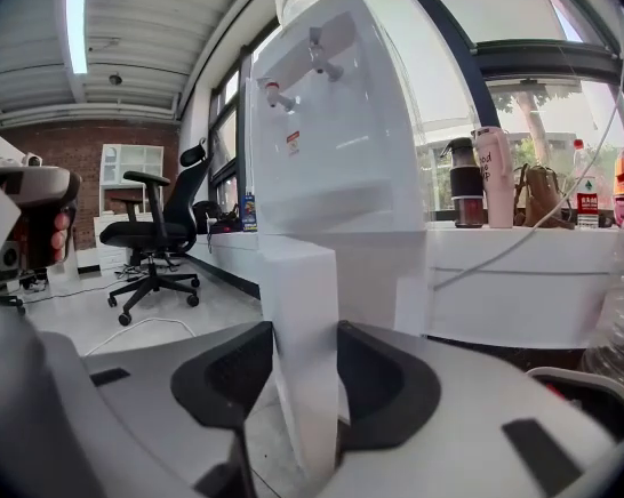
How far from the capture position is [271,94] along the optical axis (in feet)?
0.775

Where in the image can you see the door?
(303, 291)

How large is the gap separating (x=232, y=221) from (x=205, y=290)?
65.8 cm

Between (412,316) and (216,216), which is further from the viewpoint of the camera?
(216,216)

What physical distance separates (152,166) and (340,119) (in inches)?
126.68

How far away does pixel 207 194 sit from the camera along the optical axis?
1967mm

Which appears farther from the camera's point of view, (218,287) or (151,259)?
(218,287)

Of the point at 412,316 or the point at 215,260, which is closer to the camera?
the point at 412,316

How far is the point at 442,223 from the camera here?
536mm

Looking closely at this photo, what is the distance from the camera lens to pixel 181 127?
2.114 meters

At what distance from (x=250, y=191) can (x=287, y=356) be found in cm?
156.2

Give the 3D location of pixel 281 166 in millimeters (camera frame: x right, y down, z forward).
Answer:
(-56, -154, 300)

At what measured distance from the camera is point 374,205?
0.174m

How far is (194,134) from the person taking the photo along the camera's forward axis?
5.595ft

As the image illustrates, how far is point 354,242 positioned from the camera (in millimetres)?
211

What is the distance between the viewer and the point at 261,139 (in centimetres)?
30.8

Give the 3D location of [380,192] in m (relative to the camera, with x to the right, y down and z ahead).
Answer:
(0.070, -0.058, 0.168)

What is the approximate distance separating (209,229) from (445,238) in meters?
1.635
